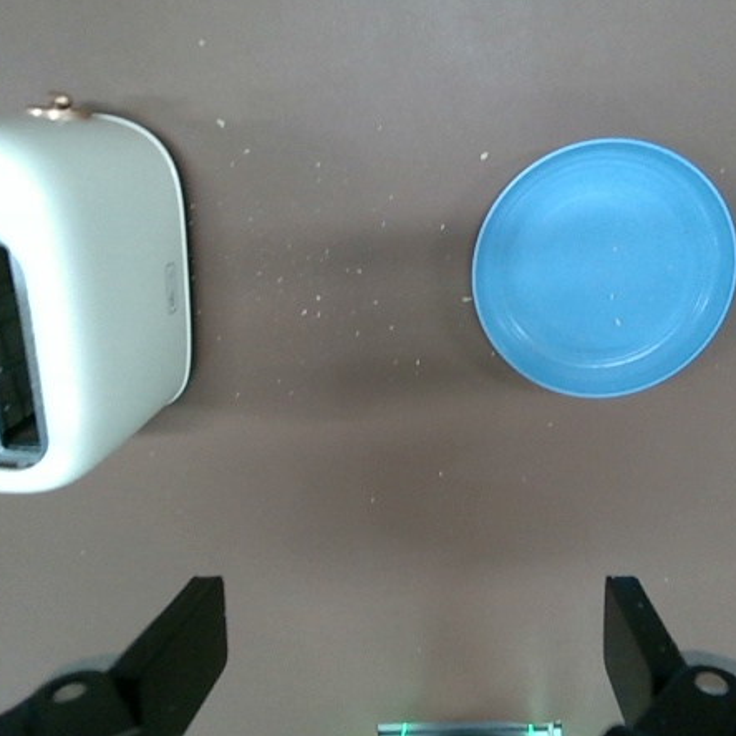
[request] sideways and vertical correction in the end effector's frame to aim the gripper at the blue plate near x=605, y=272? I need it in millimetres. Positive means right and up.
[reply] (124, 90)
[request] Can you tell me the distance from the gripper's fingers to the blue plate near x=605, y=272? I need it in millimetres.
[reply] 378
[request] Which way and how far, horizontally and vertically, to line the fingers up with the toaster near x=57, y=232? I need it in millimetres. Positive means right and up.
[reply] (-209, 108)
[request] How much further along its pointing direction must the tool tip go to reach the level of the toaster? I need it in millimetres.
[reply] 192
